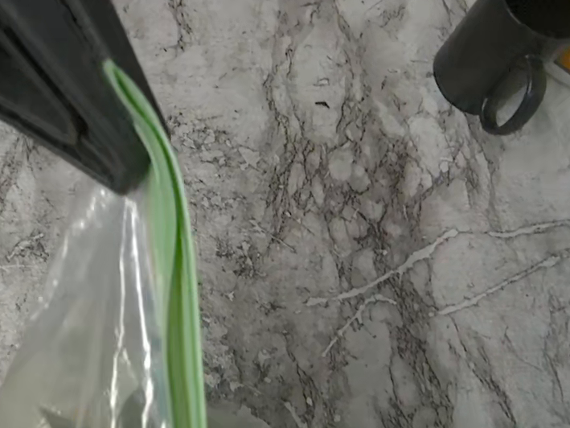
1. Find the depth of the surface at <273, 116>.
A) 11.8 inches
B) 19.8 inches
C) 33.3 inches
B
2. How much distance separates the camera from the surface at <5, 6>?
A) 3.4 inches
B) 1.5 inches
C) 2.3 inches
A
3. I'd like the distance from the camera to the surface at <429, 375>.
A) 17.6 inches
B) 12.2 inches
A
